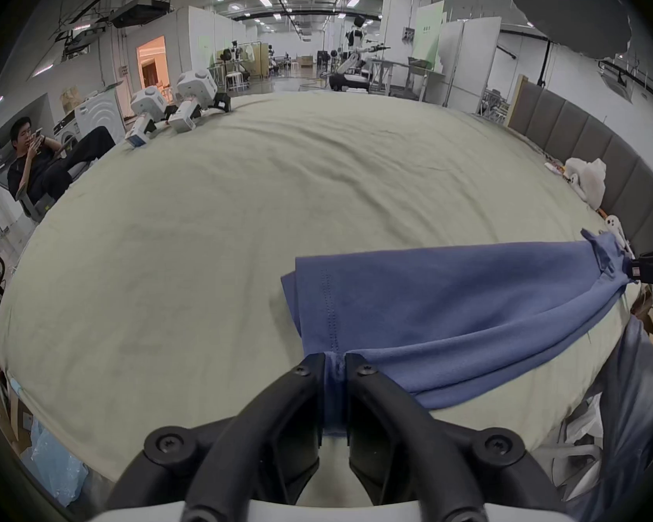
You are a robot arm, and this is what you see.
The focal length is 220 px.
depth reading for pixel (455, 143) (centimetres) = 42.6
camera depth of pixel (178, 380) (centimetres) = 11.4
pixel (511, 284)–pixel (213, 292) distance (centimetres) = 25.1
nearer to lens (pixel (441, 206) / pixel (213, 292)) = pixel (213, 292)
